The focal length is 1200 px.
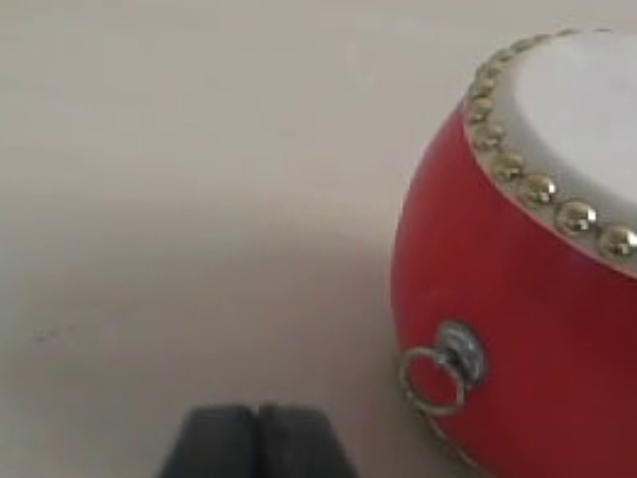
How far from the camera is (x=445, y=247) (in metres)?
0.329

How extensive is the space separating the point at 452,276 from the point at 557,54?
0.075m

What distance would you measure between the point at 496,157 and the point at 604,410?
6.9cm

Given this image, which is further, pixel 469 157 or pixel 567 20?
pixel 567 20

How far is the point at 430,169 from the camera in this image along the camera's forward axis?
0.346 meters

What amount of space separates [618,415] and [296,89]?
0.258 m

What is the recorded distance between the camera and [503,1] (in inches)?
24.78

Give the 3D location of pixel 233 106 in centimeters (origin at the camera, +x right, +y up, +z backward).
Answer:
(-3.6, 5.6, -50.4)

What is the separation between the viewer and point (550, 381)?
0.310 m

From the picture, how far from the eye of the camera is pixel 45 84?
49.1cm

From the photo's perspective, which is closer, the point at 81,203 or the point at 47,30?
the point at 81,203

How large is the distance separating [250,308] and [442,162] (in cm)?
9.9

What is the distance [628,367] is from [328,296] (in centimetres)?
13.9

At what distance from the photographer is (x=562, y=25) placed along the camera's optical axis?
620 mm

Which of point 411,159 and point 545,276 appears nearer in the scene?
point 545,276

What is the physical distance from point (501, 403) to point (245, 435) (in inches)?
8.72

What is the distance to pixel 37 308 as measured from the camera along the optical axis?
0.385 metres

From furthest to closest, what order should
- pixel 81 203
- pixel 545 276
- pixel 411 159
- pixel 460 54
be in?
1. pixel 460 54
2. pixel 411 159
3. pixel 81 203
4. pixel 545 276

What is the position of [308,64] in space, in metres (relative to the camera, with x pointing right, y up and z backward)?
(-0.004, 0.079, -0.543)

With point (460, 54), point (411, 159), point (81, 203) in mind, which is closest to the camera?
point (81, 203)

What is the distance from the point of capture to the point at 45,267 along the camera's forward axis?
402 millimetres

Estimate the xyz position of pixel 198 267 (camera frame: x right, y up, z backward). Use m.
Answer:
(-0.042, -0.010, -0.416)

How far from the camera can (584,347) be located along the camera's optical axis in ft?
0.987
